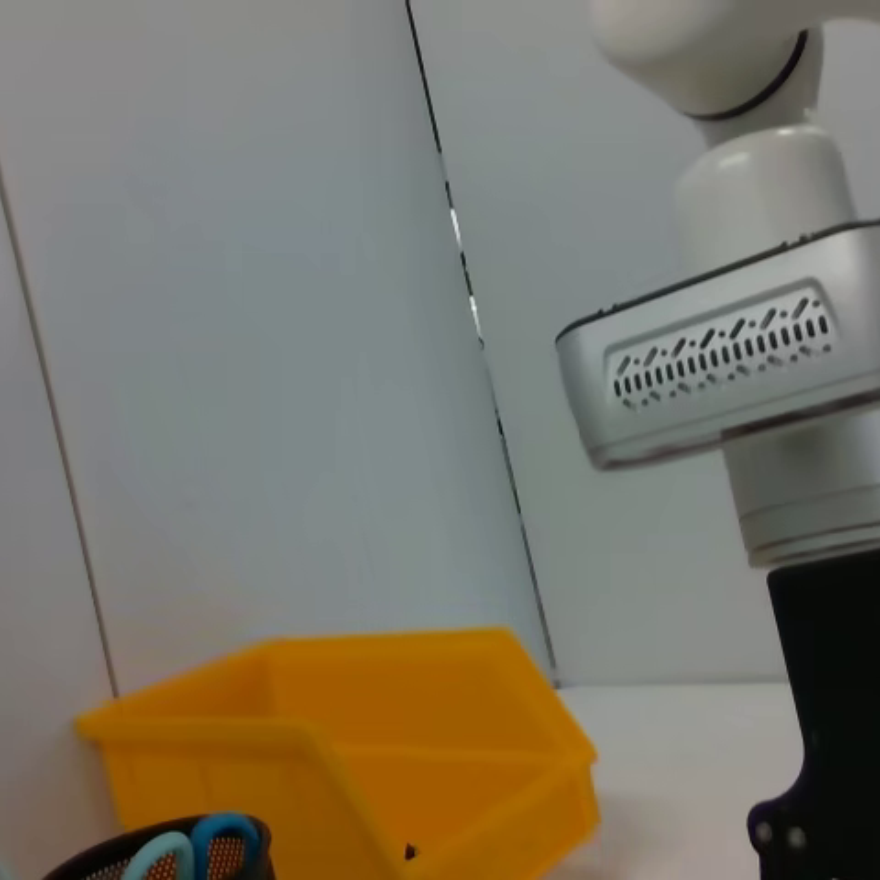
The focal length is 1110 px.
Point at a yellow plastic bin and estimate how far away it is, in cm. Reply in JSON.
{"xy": [371, 747], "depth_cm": 61.9}
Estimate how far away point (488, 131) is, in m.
0.866
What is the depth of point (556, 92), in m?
0.828
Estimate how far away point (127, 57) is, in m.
0.678
